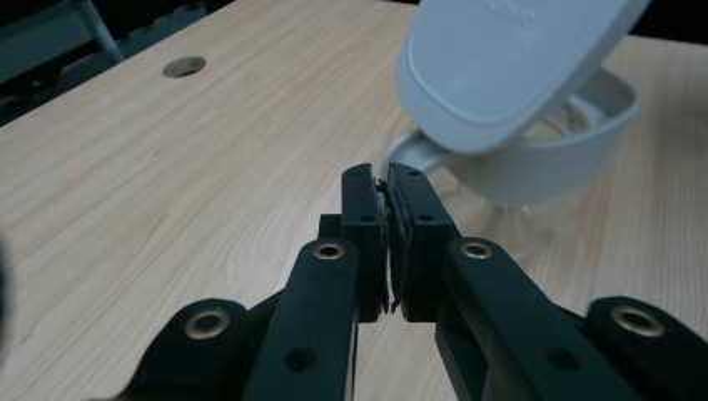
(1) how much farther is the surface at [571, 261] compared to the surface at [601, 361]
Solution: 17.2 cm.
